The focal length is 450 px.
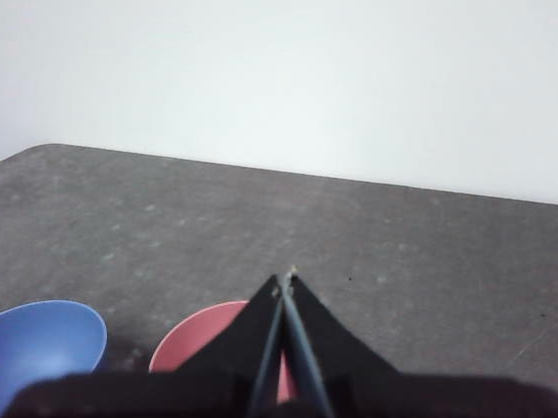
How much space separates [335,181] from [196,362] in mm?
756

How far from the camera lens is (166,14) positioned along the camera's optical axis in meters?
0.790

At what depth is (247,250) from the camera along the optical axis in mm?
647

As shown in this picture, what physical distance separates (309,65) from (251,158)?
220mm

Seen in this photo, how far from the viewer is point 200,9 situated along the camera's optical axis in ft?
2.516

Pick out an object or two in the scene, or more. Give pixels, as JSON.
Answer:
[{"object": "red bowl", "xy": [189, 345]}]

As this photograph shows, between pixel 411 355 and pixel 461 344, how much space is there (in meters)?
0.058

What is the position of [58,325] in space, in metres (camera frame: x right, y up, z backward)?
(-0.224, -0.119, -0.465)

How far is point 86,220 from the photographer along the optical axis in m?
0.729

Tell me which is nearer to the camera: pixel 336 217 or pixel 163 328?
pixel 163 328

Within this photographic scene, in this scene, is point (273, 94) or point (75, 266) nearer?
point (75, 266)

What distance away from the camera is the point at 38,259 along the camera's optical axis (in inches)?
25.33

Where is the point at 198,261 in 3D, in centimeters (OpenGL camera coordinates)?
(-11.2, -7.4, -62.9)

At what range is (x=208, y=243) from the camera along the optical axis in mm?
664

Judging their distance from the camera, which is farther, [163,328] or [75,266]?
[75,266]

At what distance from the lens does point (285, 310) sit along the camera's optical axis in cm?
10.9

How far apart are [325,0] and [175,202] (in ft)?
1.341

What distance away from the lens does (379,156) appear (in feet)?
2.613
